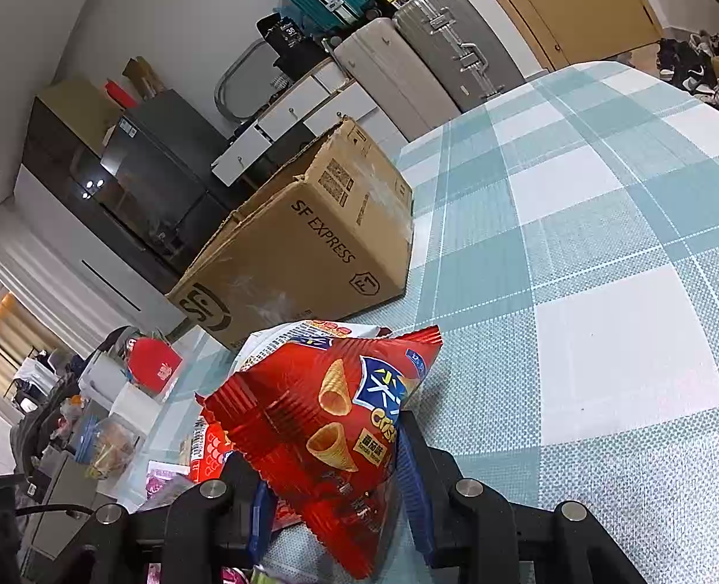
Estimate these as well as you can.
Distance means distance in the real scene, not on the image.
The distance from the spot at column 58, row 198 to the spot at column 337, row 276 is 371 cm.
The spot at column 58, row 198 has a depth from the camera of 244 cm.
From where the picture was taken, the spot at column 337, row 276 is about 26 cm away.
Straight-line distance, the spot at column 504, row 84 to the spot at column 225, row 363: 172 cm.
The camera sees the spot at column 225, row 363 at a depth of 42 cm.
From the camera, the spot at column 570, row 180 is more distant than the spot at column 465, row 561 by 16 cm.
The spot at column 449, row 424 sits 16 cm from the camera.
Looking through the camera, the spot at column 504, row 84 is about 141 cm away.
